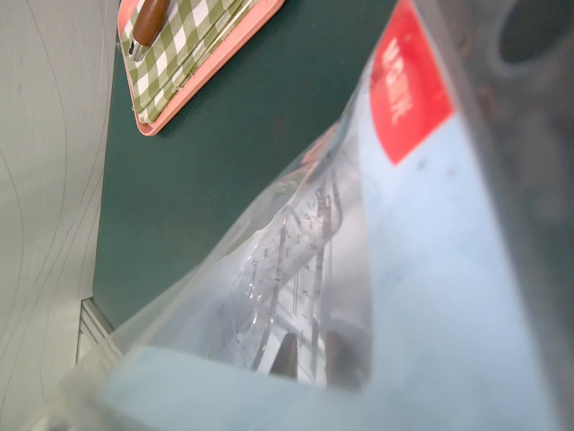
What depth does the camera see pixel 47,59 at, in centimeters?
The depth is 40 centimeters.
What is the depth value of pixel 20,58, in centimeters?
Estimated at 38 centimeters.
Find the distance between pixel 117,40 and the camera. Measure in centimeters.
It's 45 centimeters away.
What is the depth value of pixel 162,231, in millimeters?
387 millimeters or so.
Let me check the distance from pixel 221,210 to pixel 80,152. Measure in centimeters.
Close to 35 centimeters.
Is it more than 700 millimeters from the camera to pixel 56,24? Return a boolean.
False
